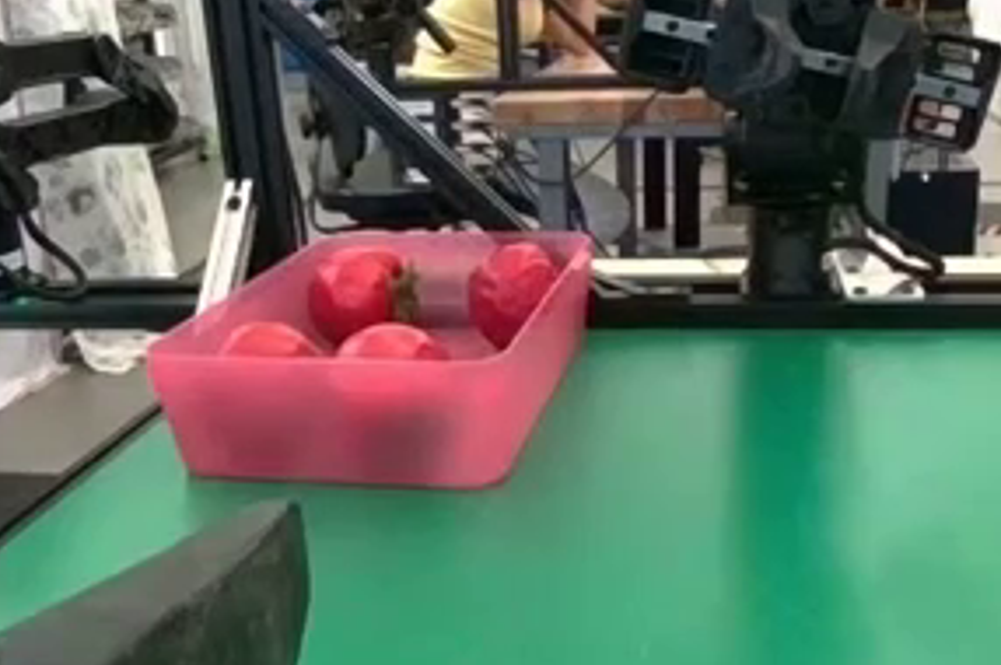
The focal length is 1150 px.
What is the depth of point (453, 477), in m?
0.552
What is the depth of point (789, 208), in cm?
75.2
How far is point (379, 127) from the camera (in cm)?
78.2
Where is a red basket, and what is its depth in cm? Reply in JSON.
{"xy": [376, 421], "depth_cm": 54.7}
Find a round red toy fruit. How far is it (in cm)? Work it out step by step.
Location: (516, 274)
Edges: (474, 323), (543, 254)
Span in pixels = sqrt((543 - 474)^2 + (323 - 254)^2) = 98 px
True span ≈ 6.2 cm
Distance = focal length * true span / span in pixels = 1150 * 6.2 / 98 = 72.8 cm
